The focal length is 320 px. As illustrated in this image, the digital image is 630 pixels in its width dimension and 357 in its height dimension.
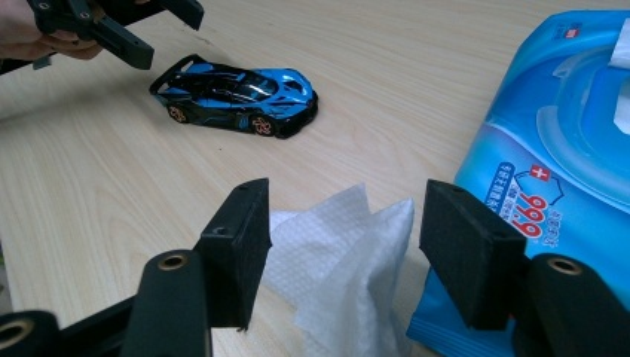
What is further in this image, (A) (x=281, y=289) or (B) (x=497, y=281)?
(A) (x=281, y=289)

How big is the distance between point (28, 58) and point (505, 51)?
0.44m

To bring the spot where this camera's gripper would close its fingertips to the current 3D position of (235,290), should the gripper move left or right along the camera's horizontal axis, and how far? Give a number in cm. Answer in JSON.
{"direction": "left", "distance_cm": 2.6}

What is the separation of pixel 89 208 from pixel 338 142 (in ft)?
0.64

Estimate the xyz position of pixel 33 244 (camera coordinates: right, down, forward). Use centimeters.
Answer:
(-19.8, 4.7, 22.5)

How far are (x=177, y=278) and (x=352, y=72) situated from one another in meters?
0.30

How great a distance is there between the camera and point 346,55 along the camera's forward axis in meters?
0.35

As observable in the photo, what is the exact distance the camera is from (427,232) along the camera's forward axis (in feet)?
0.32

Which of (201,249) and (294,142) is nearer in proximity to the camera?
(201,249)

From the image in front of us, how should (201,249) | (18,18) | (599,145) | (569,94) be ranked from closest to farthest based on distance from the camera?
(201,249)
(599,145)
(569,94)
(18,18)

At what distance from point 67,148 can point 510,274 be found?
0.37m

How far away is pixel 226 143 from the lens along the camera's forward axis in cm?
27.2

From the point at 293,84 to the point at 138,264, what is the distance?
0.18 meters

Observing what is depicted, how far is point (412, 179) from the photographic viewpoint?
0.22m

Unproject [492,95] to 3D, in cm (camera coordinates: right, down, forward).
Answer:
(14.7, -6.8, 26.6)

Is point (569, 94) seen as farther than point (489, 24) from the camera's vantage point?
No

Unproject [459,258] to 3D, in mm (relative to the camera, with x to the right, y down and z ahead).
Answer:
(36, 20, 79)

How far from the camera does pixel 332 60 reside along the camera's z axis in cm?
34.4

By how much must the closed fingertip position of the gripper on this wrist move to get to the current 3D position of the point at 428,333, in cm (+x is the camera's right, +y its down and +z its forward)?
(3.5, 5.3, 1.0)

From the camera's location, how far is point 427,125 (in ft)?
0.83

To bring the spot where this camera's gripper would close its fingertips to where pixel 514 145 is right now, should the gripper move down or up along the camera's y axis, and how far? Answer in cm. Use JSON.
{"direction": "up", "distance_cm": 2.1}

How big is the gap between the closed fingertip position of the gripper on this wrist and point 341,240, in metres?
0.07

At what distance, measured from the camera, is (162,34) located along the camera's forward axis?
471 mm

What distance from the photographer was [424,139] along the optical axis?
0.24 m

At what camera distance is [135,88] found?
1.197ft

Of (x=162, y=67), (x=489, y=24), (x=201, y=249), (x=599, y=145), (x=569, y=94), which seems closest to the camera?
(x=201, y=249)

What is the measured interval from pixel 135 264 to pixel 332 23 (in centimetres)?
35.3
